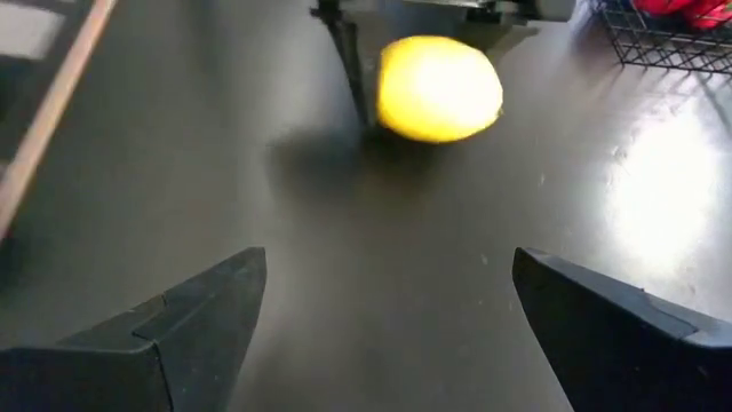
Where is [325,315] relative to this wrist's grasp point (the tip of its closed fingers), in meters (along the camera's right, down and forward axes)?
(-0.036, 0.045, 0.108)

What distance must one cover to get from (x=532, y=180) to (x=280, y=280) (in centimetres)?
20.0

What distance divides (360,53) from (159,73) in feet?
0.526

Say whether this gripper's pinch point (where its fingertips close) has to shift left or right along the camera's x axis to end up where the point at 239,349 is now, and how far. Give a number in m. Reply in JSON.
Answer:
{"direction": "left", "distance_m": 0.041}

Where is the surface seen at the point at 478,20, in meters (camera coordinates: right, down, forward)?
(0.072, -0.123, 0.245)

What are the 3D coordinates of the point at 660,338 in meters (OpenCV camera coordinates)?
(0.049, 0.022, 0.062)

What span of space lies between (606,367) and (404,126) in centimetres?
17.0

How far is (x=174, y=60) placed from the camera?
0.275 m

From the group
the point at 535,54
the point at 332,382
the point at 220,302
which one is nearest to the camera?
the point at 220,302

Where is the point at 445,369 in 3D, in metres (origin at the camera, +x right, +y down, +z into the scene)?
(0.044, 0.094, 0.216)

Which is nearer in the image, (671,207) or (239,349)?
(239,349)

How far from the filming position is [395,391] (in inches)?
8.13

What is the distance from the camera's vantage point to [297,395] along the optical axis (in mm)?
197

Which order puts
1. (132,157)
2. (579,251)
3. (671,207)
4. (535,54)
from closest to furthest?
(132,157) → (579,251) → (671,207) → (535,54)

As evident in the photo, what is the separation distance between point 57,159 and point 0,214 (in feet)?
0.136

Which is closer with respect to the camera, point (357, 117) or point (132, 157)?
point (132, 157)

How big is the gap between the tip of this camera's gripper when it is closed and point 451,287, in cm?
14.0

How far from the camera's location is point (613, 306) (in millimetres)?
71

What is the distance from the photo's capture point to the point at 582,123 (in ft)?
1.064

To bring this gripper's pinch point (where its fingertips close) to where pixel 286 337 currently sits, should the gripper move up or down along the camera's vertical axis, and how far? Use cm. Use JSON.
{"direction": "down", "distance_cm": 5.4}

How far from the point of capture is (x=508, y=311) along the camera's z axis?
0.782 ft

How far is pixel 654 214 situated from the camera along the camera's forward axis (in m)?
0.295

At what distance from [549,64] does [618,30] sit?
0.385ft

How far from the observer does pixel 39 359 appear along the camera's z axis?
39mm

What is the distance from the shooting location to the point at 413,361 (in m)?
0.215

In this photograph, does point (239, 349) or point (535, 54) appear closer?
point (239, 349)

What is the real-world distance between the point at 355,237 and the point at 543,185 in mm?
154
